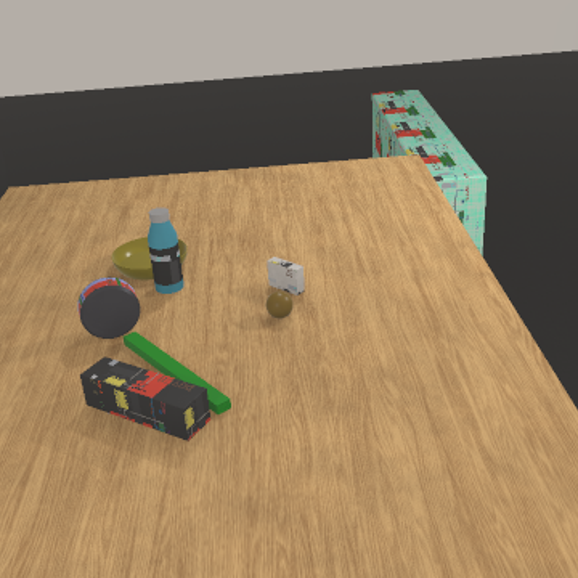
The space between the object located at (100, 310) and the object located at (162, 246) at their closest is 89 mm.
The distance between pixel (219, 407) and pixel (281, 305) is 224 mm.
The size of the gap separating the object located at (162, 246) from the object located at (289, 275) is 137 mm.
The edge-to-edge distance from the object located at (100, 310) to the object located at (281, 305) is 180 mm.
